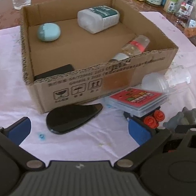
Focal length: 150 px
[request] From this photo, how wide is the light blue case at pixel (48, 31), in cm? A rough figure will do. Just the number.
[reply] 5
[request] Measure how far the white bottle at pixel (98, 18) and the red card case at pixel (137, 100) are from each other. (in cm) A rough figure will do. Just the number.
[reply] 20
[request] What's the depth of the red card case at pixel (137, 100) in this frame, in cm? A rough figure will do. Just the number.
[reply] 19
